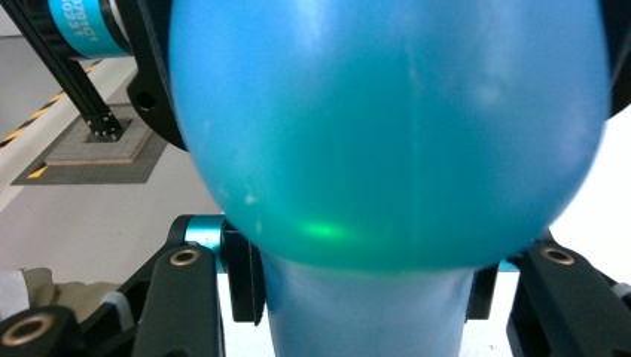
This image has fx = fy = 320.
[request] How far away does pixel <171, 176> sit from the point where this was shot?
[reply] 137 centimetres
[request] How far away does pixel <344, 323> sit from the point where this was shot?
[reply] 6 centimetres
[request] How far away does pixel <95, 118> sit from the point where this was shot?
[reply] 148 centimetres
[request] How far away does pixel <537, 262> sit from the point where this was shot?
[reply] 7 centimetres
[request] How far away does pixel <15, 192> sit from the point where this was shot?
[reply] 138 centimetres
[request] How far away does pixel <121, 195> sit from the point where this was shot?
[reply] 132 centimetres
[request] How far are pixel <95, 118> and pixel <136, 249> from each other?
[reply] 75 centimetres
[request] Is pixel <136, 249> nearer than 220 centimetres to the camera or not?
[reply] Yes
